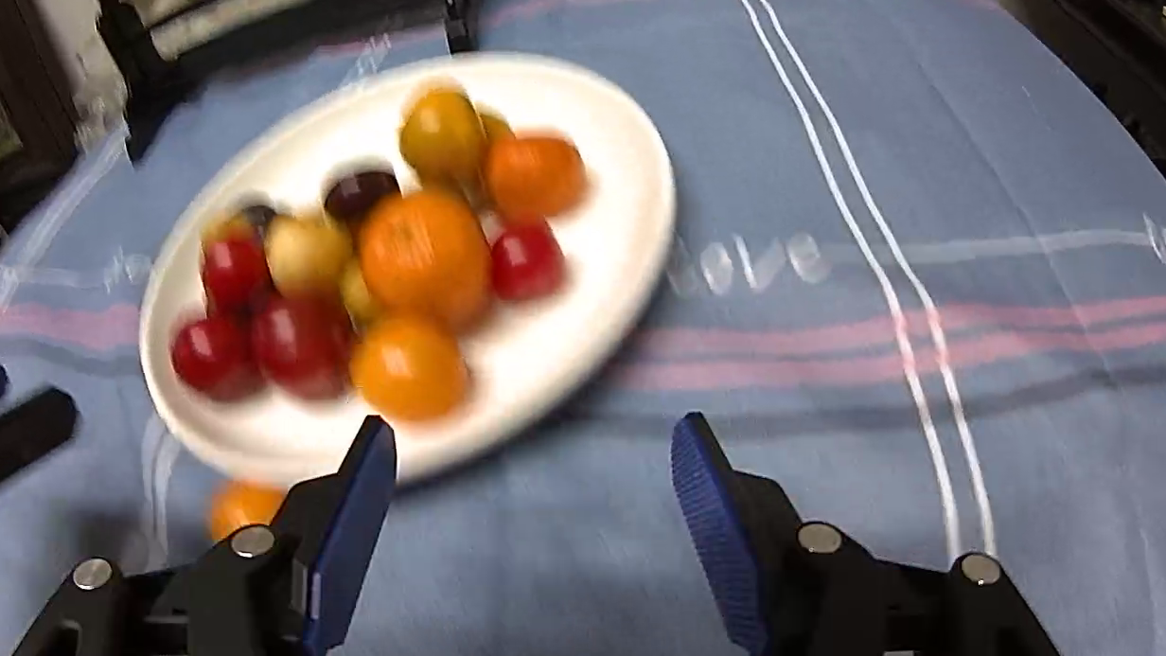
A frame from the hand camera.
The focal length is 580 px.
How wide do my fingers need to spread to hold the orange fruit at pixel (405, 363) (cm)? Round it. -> around 4 cm
